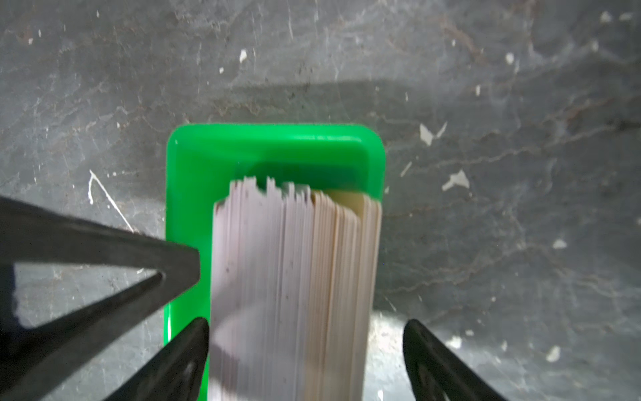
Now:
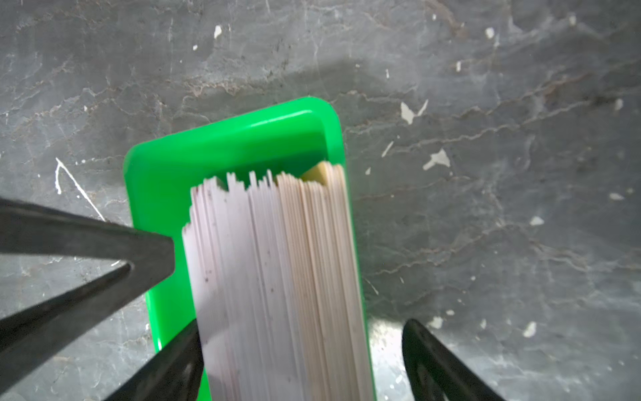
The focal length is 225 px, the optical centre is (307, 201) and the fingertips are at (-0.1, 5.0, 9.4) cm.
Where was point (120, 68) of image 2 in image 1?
[151, 88]
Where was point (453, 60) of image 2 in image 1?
[472, 84]
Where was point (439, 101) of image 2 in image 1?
[458, 123]
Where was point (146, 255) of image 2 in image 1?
[176, 265]
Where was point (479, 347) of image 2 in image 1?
[500, 370]
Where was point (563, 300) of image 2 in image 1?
[588, 325]
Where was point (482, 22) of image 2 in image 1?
[502, 48]
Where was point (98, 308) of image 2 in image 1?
[134, 313]
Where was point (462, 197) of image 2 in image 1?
[482, 218]
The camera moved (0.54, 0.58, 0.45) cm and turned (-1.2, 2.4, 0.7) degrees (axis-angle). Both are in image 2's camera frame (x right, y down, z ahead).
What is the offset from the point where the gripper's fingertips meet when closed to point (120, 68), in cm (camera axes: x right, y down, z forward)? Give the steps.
In image 1: (151, 88)
Lens distortion: small
Without the rotation = (151, 88) rotated by (1.2, -2.4, -0.7) degrees = (133, 80)
Shift in x = 133 - 120 = 13 px
Pixels from centre = 133 - 307 = -174 px
Depth = (focal length × move right - pixels from centre × move ahead) / shift = (225 × 0.54 - (-174) × 0.45) / 13 = (121.5 - (-78.3)) / 13 = 199.8 / 13 = 15.4 cm
Right of the camera ≈ -12.7 cm
Down from the camera ≈ -8.6 cm
Offset = (right, down, depth) - fingertips = (-12.7, -8.6, 15.4) - (-0.1, 5.0, 9.4) = (-12.6, -13.6, 6.0) cm
Between the fingers? no
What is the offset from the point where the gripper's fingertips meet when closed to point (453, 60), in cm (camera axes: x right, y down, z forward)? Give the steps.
In image 1: (472, 84)
Lens distortion: small
Without the rotation = (472, 84) rotated by (1.2, -2.4, -0.7) degrees = (458, 80)
Shift in y = 80 - 60 = 20 px
Pixels from centre = 80 - 201 = -121 px
Depth = (focal length × move down - pixels from centre × move ahead) / shift = (225 × 0.58 - (-121) × 0.45) / 20 = (130.5 - (-54.45)) / 20 = 184.95 / 20 = 9.2 cm
Right of the camera ≈ 6.0 cm
Down from the camera ≈ -5.4 cm
Offset = (right, down, depth) - fingertips = (6.0, -5.4, 9.2) - (-0.1, 5.0, 9.4) = (6.1, -10.4, -0.2) cm
Between the fingers? no
